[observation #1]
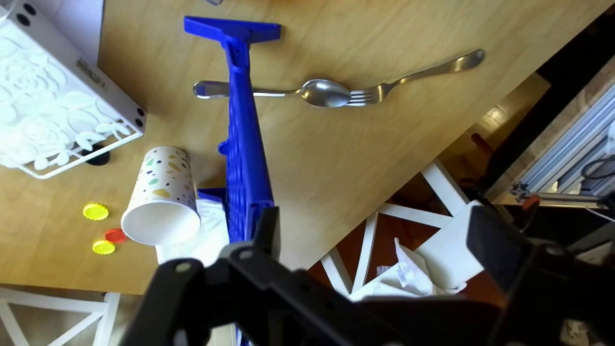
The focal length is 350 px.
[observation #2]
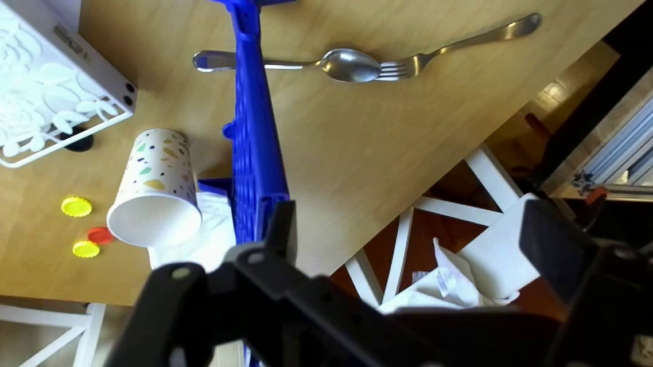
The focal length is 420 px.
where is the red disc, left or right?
left
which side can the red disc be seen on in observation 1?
left
